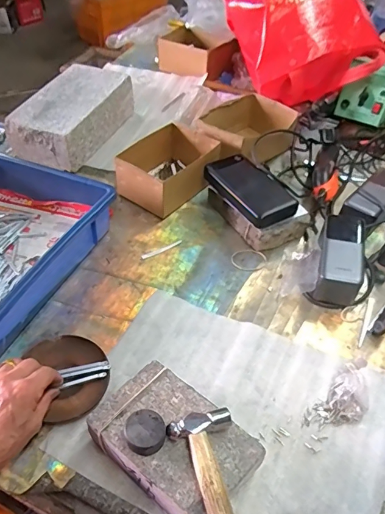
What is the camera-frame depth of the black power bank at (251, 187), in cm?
64.6
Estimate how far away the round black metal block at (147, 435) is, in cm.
39.2
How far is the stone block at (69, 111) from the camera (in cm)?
81.8
